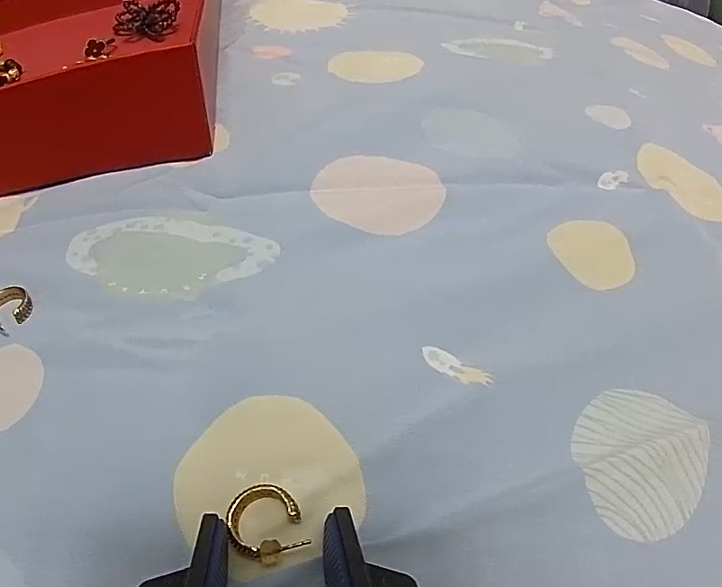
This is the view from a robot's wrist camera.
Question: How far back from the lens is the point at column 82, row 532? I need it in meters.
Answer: Roughly 0.113 m.

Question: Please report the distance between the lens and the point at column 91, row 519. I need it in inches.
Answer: Roughly 4.5 in from the viewpoint.

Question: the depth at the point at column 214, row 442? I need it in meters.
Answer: The depth is 0.132 m.

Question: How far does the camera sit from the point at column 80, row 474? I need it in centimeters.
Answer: Estimated at 12.3 cm.

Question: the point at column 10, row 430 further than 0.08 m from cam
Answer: Yes

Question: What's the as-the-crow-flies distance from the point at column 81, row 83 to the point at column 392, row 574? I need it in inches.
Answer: It comes to 7.2 in.

